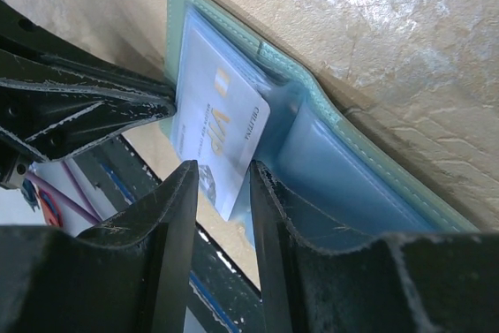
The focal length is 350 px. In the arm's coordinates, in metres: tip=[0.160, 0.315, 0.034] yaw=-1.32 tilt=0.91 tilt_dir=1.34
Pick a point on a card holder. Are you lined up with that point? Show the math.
Card holder: pixel (333, 165)
Spot straight below the gripper: (233, 162)
Gap right in the image ≈ 0.046 m
Gap up in the image ≈ 0.021 m
Image right, in the arm's axes = (cos(yaw), sin(yaw)) = (cos(-1.32), sin(-1.32)) = (0.248, -0.969)
Image up, in the arm's axes = (-sin(yaw), cos(yaw)) = (0.969, 0.248)
Move = gap right × image right + gap up × image up = 0.046 × (0.248, -0.969) + 0.021 × (0.969, 0.248) = (0.032, -0.039) m
Goal = tip + move = (0.160, 0.315) + (0.032, -0.039) = (0.192, 0.276) m
Distance to move = √(0.032² + (-0.039)²) = 0.050 m
Lined up (within 0.02 m)? 0.050 ≥ 0.02, so no
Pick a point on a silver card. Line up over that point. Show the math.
Silver card: pixel (223, 117)
Spot straight below the gripper: (233, 162)
Gap right in the image ≈ -0.006 m
Gap up in the image ≈ 0.019 m
Image right, in the arm's axes = (cos(yaw), sin(yaw)) = (cos(-1.32), sin(-1.32)) = (0.248, -0.969)
Image up, in the arm's axes = (-sin(yaw), cos(yaw)) = (0.969, 0.248)
Move = gap right × image right + gap up × image up = -0.006 × (0.248, -0.969) + 0.019 × (0.969, 0.248) = (0.017, 0.011) m
Goal = tip + move = (0.160, 0.315) + (0.017, 0.011) = (0.177, 0.326) m
Distance to move = √(0.017² + 0.011²) = 0.02025 m
Already lined up (within 0.02 m)? 0.02025 ≥ 0.02, so no
